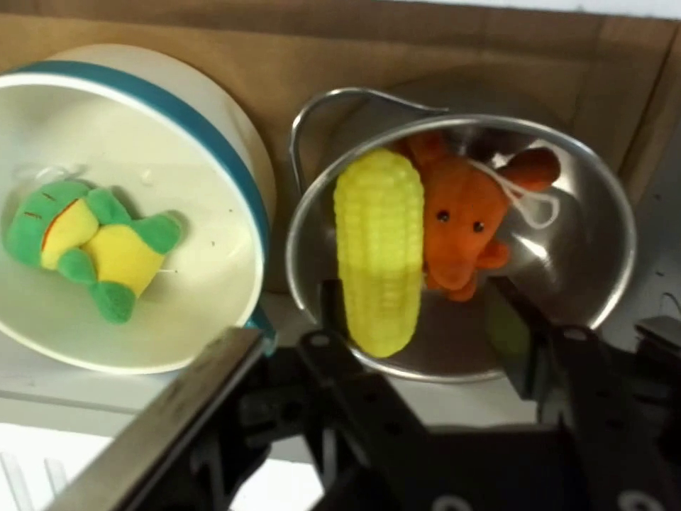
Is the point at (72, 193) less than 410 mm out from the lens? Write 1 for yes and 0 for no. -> 1
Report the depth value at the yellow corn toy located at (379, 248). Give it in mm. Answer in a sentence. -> It's about 186 mm away.
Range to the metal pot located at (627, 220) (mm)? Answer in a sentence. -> That's 162 mm.
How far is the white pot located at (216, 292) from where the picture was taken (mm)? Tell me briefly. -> Estimated at 232 mm.
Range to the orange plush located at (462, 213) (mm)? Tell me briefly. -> Looks like 198 mm.
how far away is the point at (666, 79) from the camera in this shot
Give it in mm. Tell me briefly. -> Close to 189 mm.
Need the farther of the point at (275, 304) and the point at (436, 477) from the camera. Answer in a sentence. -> The point at (275, 304), it's more distant.
